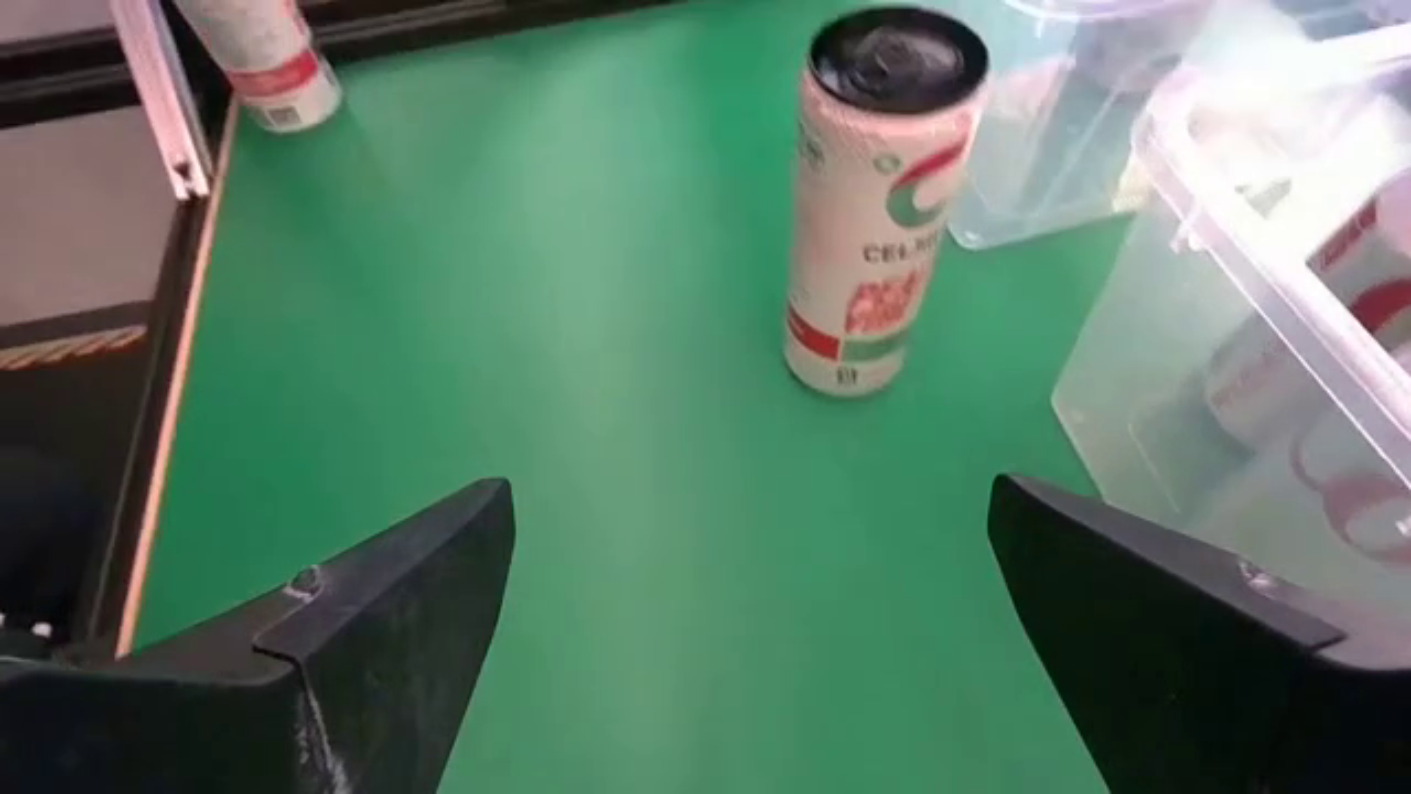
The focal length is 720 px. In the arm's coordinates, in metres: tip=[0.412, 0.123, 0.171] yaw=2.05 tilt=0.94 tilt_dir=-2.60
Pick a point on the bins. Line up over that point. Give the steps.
Bins: pixel (1050, 144)
Going straight down, the gripper lands at: (769, 718)
Offset right in the picture ≈ 0.135 m
Offset up in the picture ≈ 0.222 m
Picture right, in the arm's axes = (cos(yaw), sin(yaw)) = (cos(2.05), sin(2.05)) = (-0.461, 0.887)
Picture up, in the arm's axes = (-sin(yaw), cos(yaw)) = (-0.887, -0.461)
Move = offset right × picture right + offset up × picture up = 0.135 × (-0.461, 0.887) + 0.222 × (-0.887, -0.461) = (-0.259, 0.017) m
Goal = tip + move = (0.412, 0.123) + (-0.259, 0.017) = (0.153, 0.140) m
Distance to move = √((-0.259)² + 0.017²) = 0.260 m
Lined up already (within 0.02 m)? 0.260 ≥ 0.02, so no
